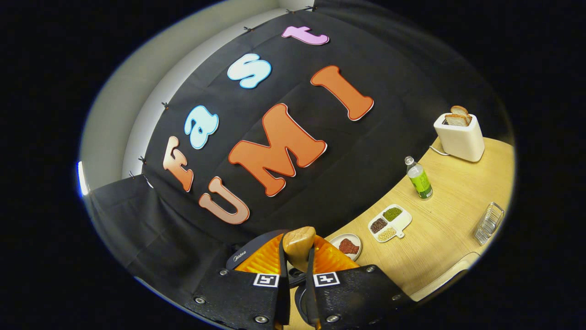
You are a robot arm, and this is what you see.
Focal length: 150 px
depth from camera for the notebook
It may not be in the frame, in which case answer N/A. N/A
Is a white divided grain dish visible? Return a boolean. true
What depth would a depth sensor at the camera report for point (187, 141)? 25.6 inches
